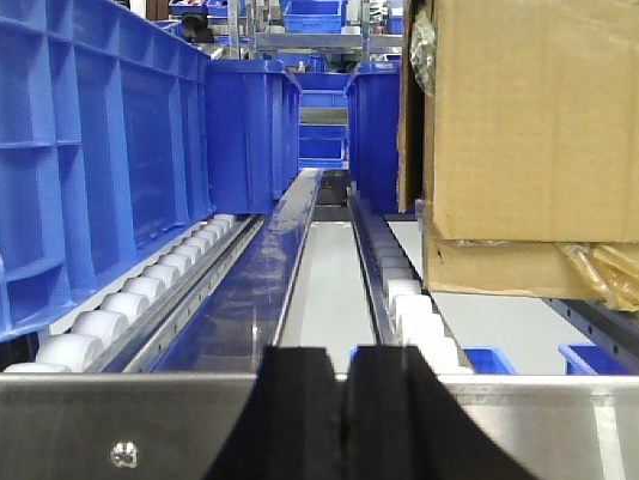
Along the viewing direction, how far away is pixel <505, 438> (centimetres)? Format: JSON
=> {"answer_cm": 21.5}
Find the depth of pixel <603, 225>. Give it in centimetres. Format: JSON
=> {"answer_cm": 32.9}
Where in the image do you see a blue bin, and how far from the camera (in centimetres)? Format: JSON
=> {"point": [66, 139], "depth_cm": 29.4}
